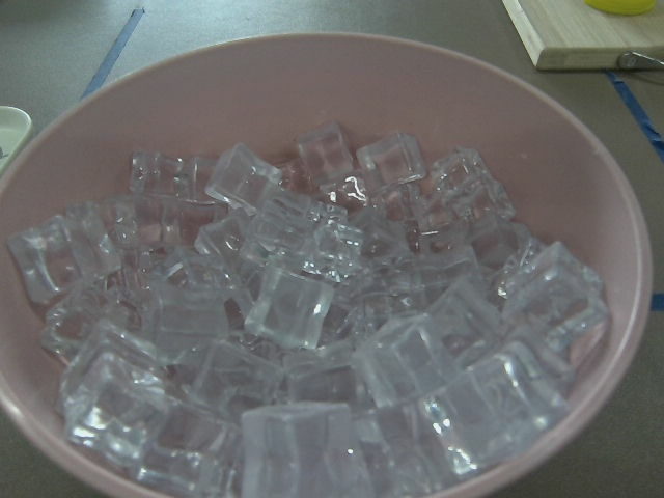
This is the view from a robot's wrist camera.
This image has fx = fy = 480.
In this photo, does pixel <198, 21> lie less than 30 cm from the point the shot was taken from? No
In this photo, does pixel <273, 208> lie less than 50 cm from the point the shot was taken from? Yes
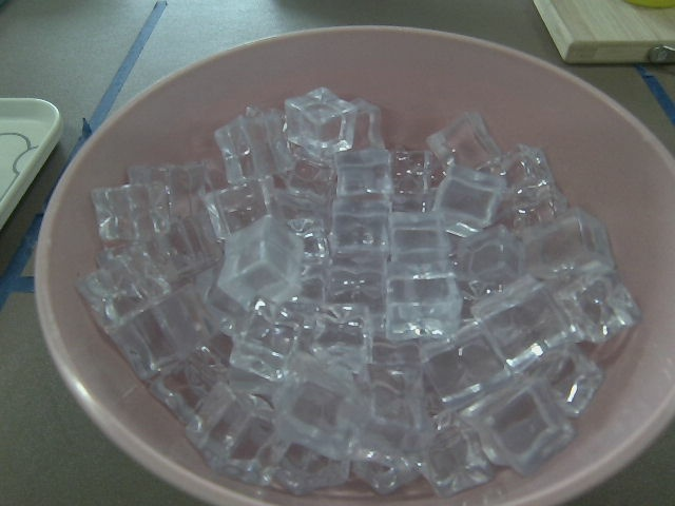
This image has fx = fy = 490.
In this photo, does pixel <37, 84> lie less than 60 cm from the point the shot was taken from? Yes
In this photo, does pixel <341, 59> lie less than 10 cm from the point the shot was taken from? No
